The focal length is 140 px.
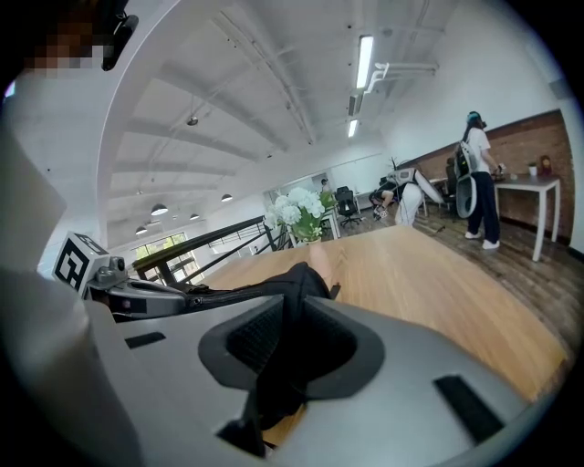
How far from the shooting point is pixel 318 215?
12.29 inches

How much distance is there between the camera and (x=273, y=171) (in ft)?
18.687

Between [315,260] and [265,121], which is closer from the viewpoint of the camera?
[315,260]

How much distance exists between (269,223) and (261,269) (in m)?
0.364

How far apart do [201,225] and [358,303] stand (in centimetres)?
686.6

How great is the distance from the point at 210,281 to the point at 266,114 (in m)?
3.982

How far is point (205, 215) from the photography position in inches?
221.84

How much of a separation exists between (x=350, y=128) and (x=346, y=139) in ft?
4.061

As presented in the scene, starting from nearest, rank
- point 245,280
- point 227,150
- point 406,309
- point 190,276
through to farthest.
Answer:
1. point 406,309
2. point 245,280
3. point 190,276
4. point 227,150

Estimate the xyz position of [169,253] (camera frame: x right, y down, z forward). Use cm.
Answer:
(-77.7, 14.5, 68.0)

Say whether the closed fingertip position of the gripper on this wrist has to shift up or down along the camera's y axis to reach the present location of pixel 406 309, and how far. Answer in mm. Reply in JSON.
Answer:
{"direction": "down", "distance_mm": 104}

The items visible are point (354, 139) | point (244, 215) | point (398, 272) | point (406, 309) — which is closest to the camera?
point (406, 309)

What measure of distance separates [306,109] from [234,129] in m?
2.016

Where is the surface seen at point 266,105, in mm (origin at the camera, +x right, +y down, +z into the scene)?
(-628, -2943, 2551)

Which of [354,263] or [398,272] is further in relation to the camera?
[354,263]

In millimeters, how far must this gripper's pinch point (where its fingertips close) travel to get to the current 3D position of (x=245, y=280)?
550

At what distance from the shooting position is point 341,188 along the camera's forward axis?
3659mm

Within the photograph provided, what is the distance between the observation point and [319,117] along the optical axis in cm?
346.2

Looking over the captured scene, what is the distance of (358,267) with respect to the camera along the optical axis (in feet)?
1.369

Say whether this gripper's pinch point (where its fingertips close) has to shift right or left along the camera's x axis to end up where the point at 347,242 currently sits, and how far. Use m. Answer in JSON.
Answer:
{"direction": "right", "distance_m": 0.275}

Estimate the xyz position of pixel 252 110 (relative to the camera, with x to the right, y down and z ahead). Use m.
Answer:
(-0.994, -2.877, 2.625)

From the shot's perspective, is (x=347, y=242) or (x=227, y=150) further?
(x=227, y=150)

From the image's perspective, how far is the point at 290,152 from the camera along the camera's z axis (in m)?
5.396

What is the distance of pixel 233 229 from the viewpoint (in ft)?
4.297

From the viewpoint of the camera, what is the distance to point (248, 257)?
0.939 meters

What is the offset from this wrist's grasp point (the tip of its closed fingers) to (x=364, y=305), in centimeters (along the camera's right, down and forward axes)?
(16.5, 11.5, 15.8)

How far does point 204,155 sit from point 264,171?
2.609 meters
